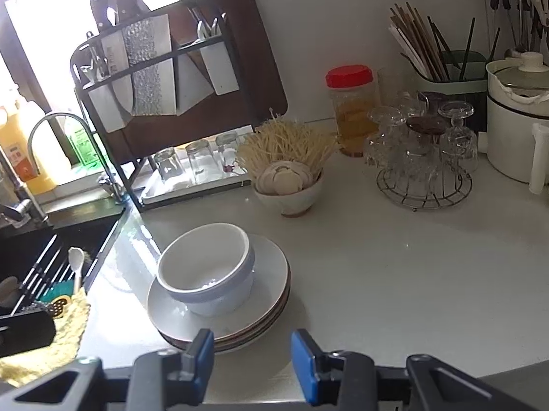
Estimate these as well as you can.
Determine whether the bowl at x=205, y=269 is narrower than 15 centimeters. Yes
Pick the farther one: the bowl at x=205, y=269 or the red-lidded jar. The red-lidded jar
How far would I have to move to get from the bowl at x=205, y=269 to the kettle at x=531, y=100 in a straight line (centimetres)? Around 55.9 centimeters
